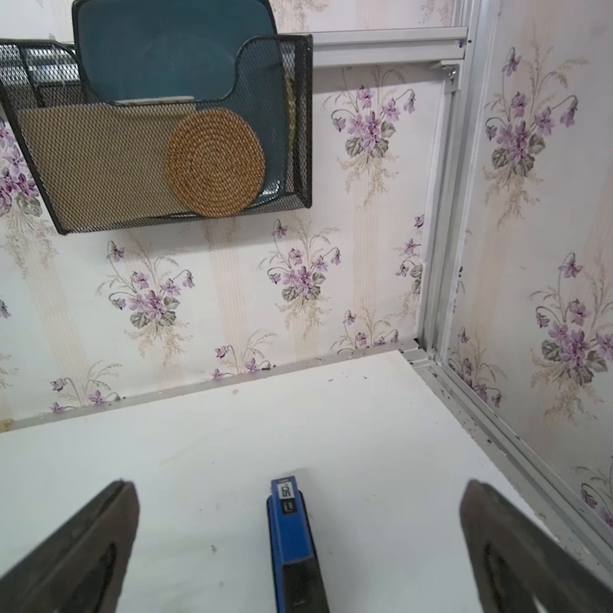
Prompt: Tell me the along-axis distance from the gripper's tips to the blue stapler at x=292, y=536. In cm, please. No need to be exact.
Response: The forward offset of the blue stapler at x=292, y=536 from the gripper's fingertips along the gripper's pointing direction is 10 centimeters.

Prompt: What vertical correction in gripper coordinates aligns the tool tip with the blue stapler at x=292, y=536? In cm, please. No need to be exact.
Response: The gripper's vertical error to the blue stapler at x=292, y=536, expressed in its own frame, is 19 centimeters down.

